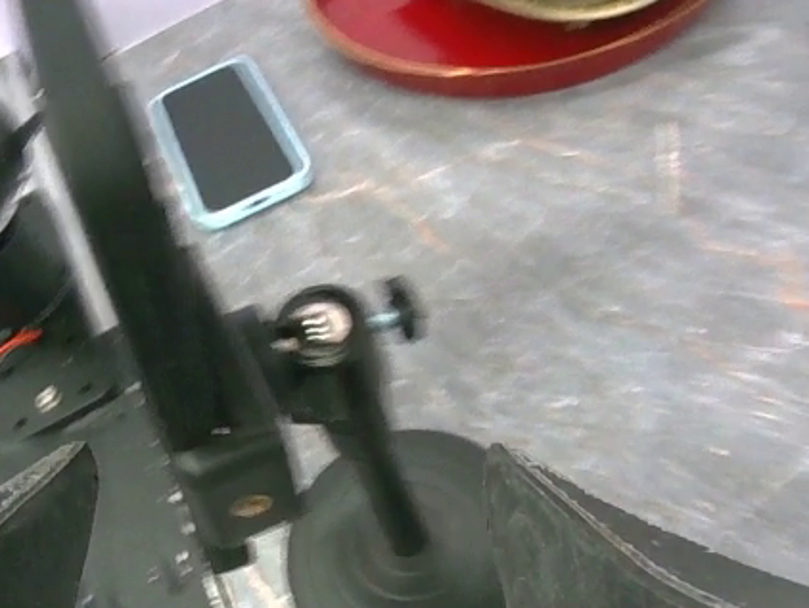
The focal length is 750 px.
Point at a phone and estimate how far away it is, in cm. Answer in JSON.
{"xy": [236, 156], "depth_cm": 48.6}
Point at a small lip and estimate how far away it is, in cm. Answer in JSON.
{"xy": [376, 60], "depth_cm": 48.1}
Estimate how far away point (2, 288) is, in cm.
41.6
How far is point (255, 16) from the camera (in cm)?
59.4
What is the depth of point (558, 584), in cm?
10.7
